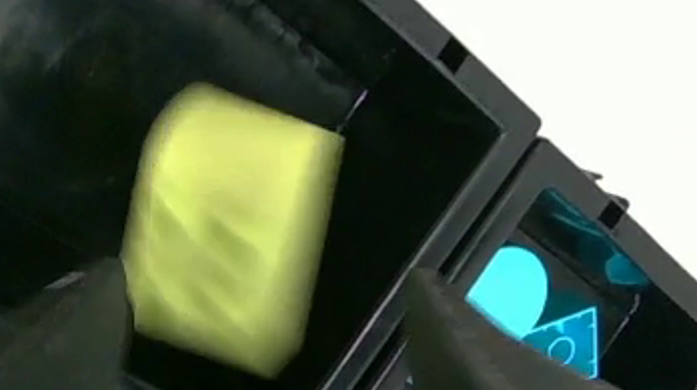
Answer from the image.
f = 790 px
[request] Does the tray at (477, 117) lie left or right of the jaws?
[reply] Right
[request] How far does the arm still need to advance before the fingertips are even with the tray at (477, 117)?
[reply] 0.06 meters
